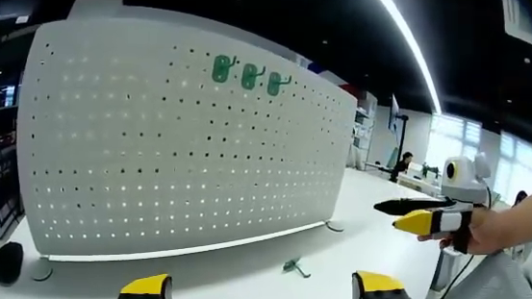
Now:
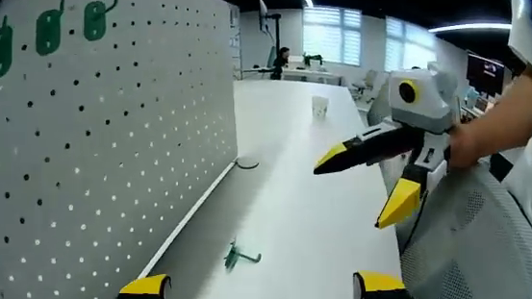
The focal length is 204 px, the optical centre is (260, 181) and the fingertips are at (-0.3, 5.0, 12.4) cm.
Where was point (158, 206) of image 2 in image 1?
[252, 212]
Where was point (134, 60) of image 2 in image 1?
[267, 112]
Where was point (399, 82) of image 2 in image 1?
[448, 163]
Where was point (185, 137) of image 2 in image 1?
[293, 181]
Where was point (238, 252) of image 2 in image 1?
[297, 266]
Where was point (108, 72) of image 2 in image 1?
[249, 112]
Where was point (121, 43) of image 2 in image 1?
[262, 98]
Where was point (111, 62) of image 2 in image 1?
[253, 107]
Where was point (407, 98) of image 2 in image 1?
[449, 175]
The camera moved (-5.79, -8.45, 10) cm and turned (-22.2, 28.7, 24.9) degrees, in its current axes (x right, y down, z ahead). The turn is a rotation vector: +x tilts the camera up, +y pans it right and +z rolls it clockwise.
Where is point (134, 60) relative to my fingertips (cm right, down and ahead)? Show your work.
In image 1: (267, 112)
Lens distortion: too large to triangulate
Estimated depth ≈ 16.1 cm
Right of the camera ≈ -13.8 cm
Down from the camera ≈ -13.3 cm
Offset = (right, down, depth) - fingertips = (-13.8, -13.3, 16.1) - (-0.3, 5.0, 12.4) = (-13.5, -18.3, 3.7) cm
Between the fingers? no
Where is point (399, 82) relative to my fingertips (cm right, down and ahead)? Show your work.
In image 1: (448, 163)
Lens distortion: too large to triangulate
Estimated depth ≈ 16.2 cm
Right of the camera ≈ 15.0 cm
Down from the camera ≈ -10.8 cm
Offset = (right, down, depth) - fingertips = (15.0, -10.8, 16.2) - (-0.3, 5.0, 12.4) = (15.3, -15.8, 3.8) cm
Between the fingers? no
